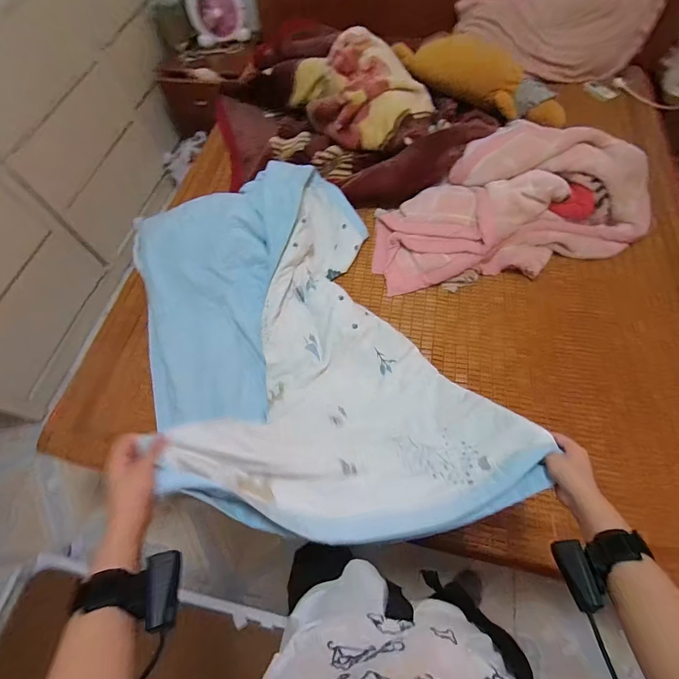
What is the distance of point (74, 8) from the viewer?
1371mm

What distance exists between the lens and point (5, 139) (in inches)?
46.75

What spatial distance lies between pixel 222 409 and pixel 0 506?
938 mm

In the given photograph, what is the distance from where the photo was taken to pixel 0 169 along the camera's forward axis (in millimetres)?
1174

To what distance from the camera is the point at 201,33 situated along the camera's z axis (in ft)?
5.688

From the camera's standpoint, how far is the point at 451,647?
1.005 feet

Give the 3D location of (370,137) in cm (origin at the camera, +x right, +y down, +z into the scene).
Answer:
(10.7, -69.2, 122.0)

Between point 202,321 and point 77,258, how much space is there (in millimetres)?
884

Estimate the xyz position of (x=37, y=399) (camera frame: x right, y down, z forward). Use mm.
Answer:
(-1120, 223, 1323)

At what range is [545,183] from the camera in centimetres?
102.6

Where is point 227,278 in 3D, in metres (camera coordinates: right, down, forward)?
(-0.316, -0.172, 1.002)

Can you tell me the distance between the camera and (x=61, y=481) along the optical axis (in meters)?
1.211

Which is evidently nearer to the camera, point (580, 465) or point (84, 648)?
point (84, 648)

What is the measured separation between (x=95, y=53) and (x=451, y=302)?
1.773 m

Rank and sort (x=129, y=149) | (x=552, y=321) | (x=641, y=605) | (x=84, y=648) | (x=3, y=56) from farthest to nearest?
(x=129, y=149) > (x=3, y=56) > (x=552, y=321) > (x=641, y=605) > (x=84, y=648)

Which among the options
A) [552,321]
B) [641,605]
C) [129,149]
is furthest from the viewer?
[129,149]

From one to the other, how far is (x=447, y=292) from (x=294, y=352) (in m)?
0.463

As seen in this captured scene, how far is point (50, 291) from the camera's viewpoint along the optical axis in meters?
1.324

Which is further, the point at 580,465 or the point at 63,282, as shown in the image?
the point at 63,282

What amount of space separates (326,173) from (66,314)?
1.138 metres

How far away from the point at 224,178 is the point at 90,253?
2.278ft

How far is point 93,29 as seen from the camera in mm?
1445
